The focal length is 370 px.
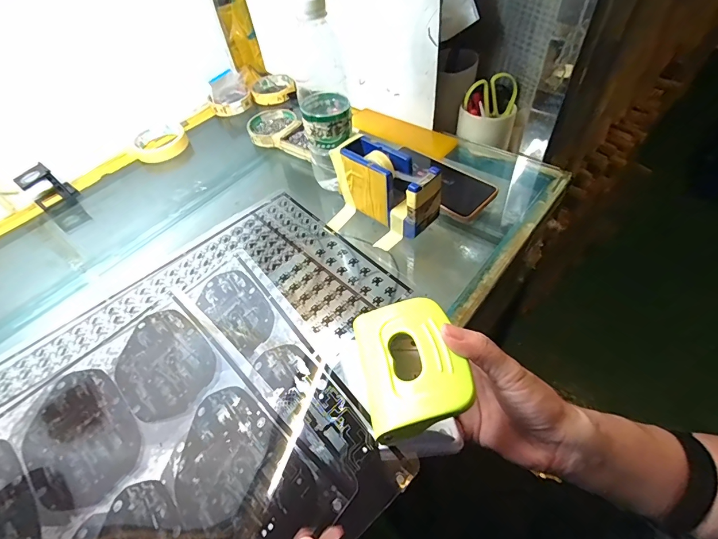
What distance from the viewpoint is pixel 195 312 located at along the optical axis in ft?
1.322

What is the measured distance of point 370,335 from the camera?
285 millimetres

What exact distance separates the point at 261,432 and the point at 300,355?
0.202ft

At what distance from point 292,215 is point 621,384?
135.1cm

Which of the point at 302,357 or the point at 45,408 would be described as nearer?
the point at 302,357

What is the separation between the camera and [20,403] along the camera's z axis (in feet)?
1.209

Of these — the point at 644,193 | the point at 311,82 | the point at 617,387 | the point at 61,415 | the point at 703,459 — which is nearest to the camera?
the point at 703,459

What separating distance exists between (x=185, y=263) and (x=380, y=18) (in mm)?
436

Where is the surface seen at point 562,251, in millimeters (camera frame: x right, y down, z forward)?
(717, -62, 1306)

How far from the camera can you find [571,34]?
409 millimetres

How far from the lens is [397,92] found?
1.940 feet

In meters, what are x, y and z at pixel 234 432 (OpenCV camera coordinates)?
(-0.096, 0.126, 0.285)

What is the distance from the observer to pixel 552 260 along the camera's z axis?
1.323 metres

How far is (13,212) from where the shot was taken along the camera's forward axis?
57.9 cm

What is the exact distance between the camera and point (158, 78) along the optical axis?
697 mm

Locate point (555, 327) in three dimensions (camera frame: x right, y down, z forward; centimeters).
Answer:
(68.2, 20.2, 128.5)

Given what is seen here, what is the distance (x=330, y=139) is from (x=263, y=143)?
0.703ft

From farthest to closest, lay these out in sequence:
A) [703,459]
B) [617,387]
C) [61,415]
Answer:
[617,387], [61,415], [703,459]

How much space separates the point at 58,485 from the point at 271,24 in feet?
2.477

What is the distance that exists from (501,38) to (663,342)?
1.230m

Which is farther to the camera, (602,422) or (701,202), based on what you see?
(701,202)

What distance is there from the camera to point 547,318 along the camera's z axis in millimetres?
1284

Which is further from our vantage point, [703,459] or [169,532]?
[703,459]
